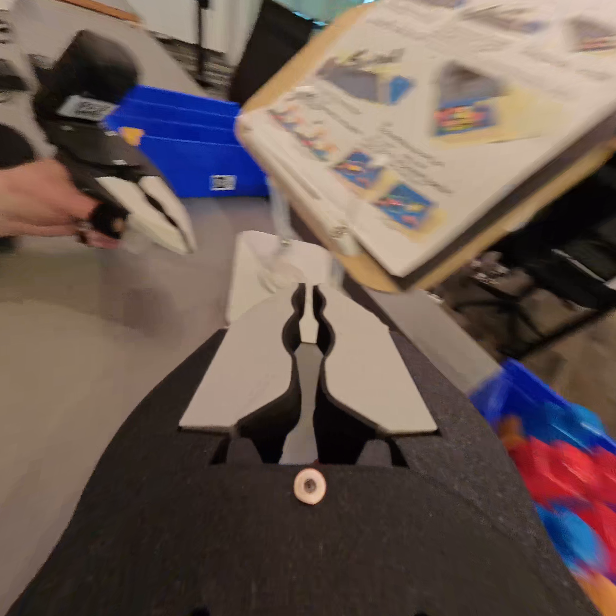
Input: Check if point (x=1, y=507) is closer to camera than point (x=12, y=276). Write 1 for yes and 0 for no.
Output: 1
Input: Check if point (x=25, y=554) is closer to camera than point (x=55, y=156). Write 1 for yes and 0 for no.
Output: 1
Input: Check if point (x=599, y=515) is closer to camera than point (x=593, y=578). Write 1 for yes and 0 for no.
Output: 0
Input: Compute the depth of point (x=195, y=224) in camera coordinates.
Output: approx. 0.439 meters
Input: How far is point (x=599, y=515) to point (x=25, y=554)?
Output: approx. 0.414 meters
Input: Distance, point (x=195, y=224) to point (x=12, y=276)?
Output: approx. 0.230 meters
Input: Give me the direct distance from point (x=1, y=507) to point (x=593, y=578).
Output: approx. 0.406 meters
